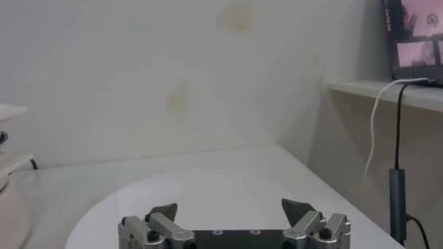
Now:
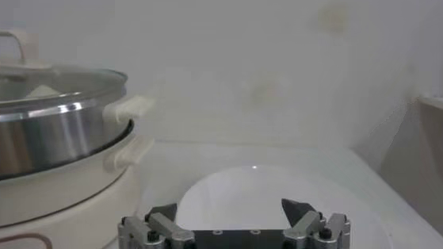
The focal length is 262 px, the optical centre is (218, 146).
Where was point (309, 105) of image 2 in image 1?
[229, 105]
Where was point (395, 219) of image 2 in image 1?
[315, 200]
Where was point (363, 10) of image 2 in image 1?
[261, 7]
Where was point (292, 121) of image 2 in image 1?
[214, 123]
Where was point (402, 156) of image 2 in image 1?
[326, 143]
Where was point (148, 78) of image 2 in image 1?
[50, 95]
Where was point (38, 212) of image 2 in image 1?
out of view
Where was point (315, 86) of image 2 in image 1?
[231, 84]
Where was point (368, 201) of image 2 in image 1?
[290, 188]
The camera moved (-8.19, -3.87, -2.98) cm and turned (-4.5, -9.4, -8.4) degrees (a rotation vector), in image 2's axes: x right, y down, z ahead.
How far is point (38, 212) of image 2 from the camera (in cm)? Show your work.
In image 1: out of view, so can't triangulate
Depth by eye ~ 28.1 cm
